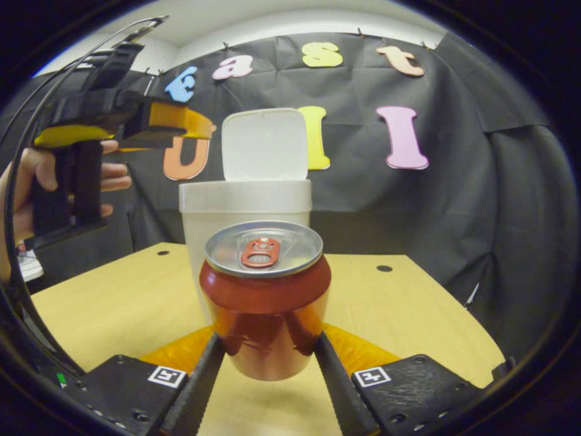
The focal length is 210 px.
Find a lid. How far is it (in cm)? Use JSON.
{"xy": [257, 249], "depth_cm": 9.3}
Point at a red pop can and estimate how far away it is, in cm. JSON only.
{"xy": [265, 277], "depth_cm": 7.9}
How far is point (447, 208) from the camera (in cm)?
56.0
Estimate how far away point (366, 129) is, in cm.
61.0
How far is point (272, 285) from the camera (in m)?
0.080
